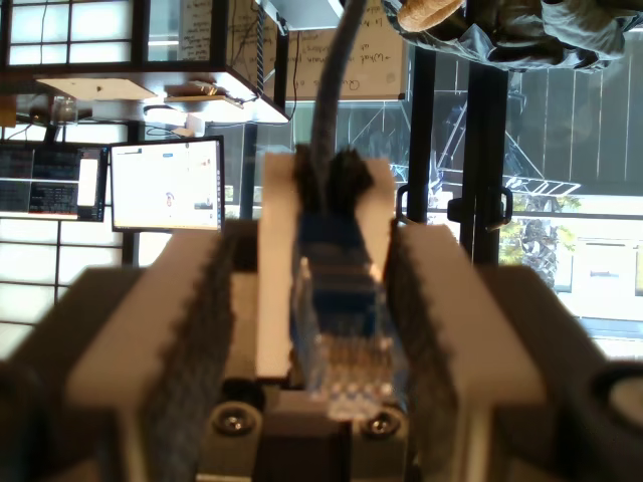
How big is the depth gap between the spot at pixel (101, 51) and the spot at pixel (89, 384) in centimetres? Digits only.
222
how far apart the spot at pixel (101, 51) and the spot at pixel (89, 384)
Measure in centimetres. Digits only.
246
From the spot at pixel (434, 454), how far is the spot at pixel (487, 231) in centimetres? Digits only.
219
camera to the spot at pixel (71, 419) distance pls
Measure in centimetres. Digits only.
7
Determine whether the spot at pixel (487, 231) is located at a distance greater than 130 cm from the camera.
Yep
